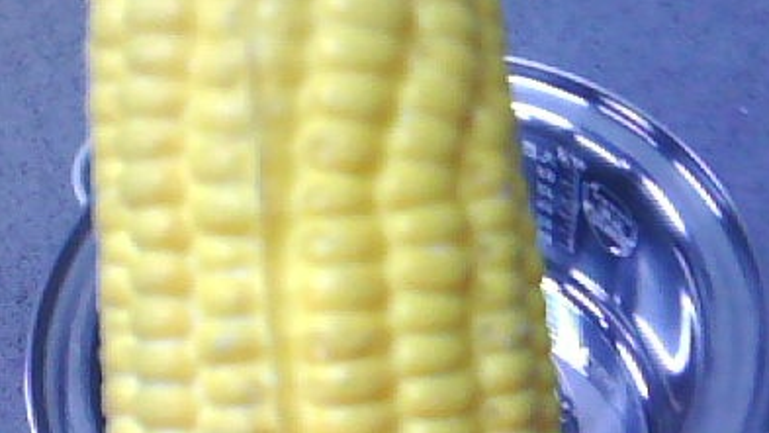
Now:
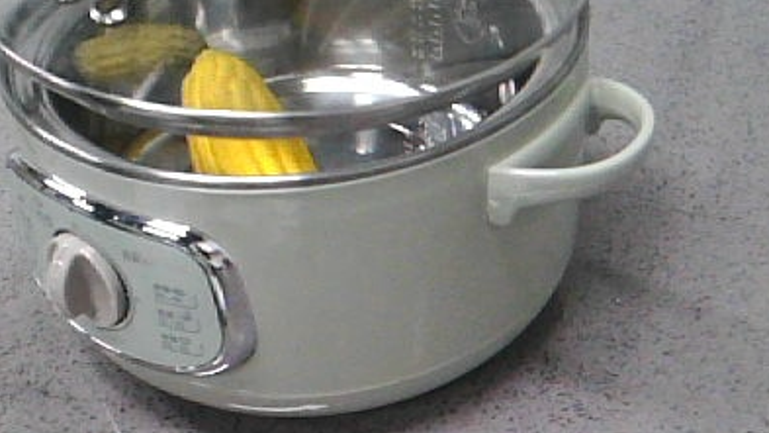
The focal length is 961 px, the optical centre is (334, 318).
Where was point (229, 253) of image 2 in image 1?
out of view
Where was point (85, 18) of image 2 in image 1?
hidden
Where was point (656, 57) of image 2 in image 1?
out of view
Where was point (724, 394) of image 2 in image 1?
out of view
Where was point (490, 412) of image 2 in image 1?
out of view
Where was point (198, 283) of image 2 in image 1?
out of view
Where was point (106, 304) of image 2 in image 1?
out of view
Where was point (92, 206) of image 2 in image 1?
out of view
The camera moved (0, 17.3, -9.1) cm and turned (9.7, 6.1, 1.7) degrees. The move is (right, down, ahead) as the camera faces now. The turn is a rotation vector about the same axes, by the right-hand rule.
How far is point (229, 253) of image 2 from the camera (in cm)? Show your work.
Match in image 1: out of view, so can't triangulate
Depth ≈ 33.0 cm
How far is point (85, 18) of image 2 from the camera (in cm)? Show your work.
Match in image 1: hidden, so can't triangulate
Depth ≈ 43.4 cm
